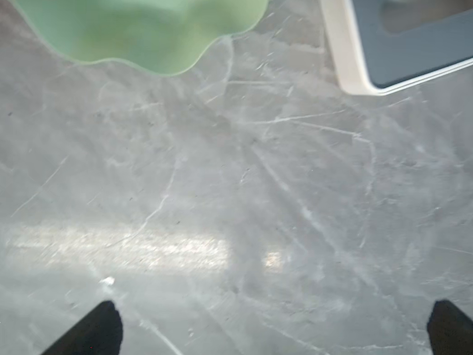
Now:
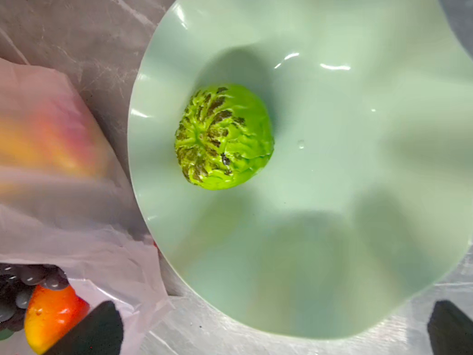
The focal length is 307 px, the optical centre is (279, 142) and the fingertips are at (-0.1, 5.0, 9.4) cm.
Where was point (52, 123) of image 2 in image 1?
out of view
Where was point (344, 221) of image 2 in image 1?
[180, 18]
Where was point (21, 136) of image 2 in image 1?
out of view
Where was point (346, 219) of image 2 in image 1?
[182, 16]
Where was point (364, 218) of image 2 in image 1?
[196, 13]
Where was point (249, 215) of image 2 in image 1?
out of view
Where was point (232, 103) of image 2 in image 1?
out of view
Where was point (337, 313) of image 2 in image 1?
[164, 64]
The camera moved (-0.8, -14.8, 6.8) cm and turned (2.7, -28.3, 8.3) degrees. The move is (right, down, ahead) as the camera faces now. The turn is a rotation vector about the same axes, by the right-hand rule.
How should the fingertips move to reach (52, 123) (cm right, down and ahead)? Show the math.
In image 1: out of view, so can't triangulate
Depth by eye: about 25.3 cm
Right of the camera = (x - centre x) * depth / focal length = (52 - 279) * 25.3 / 307 = -18.7 cm
Down from the camera = (y - centre y) * depth / focal length = (123 - 142) * 25.3 / 307 = -1.6 cm
Offset = (right, down, depth) - fingertips = (-18.7, -1.6, 25.3) - (-0.1, 5.0, 9.4) = (-18.6, -6.6, 15.9) cm
Between the fingers? no
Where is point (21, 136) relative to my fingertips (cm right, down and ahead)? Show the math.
In image 1: out of view, so can't triangulate
Depth by eye: about 23.5 cm
Right of the camera = (x - centre x) * depth / focal length = (21 - 279) * 23.5 / 307 = -19.7 cm
Down from the camera = (y - centre y) * depth / focal length = (136 - 142) * 23.5 / 307 = -0.5 cm
Offset = (right, down, depth) - fingertips = (-19.7, -0.5, 23.5) - (-0.1, 5.0, 9.4) = (-19.6, -5.5, 14.1) cm
Between the fingers? no
